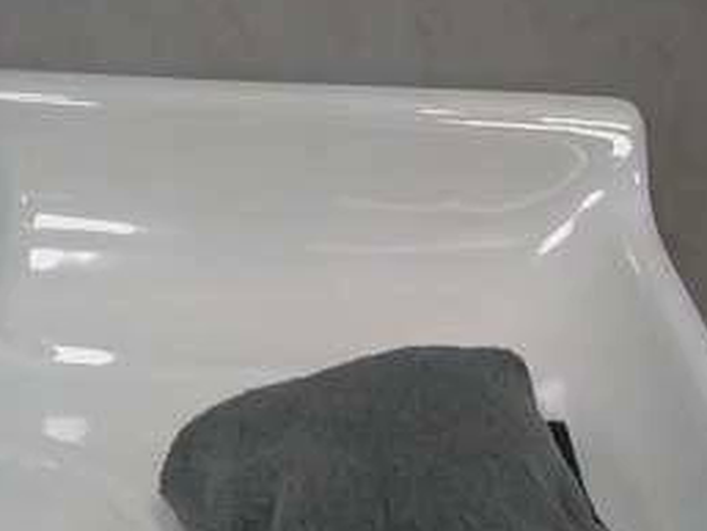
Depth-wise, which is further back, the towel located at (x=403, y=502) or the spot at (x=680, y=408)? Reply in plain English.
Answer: In terms of distance to the camera, between the towel located at (x=403, y=502) and the spot at (x=680, y=408) the larger belongs to the spot at (x=680, y=408).
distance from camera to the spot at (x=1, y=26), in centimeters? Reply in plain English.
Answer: Seen from the camera, the spot at (x=1, y=26) lies at a depth of 37.3 centimeters.
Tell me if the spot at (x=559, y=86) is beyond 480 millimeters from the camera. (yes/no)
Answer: No.
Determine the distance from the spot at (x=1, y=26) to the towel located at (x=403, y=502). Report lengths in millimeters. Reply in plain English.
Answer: The 3D distance between the spot at (x=1, y=26) and the towel located at (x=403, y=502) comes to 248 millimeters.
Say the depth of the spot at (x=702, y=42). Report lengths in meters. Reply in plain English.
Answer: The depth of the spot at (x=702, y=42) is 0.374 meters.
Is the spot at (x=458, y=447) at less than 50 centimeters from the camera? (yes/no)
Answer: Yes.
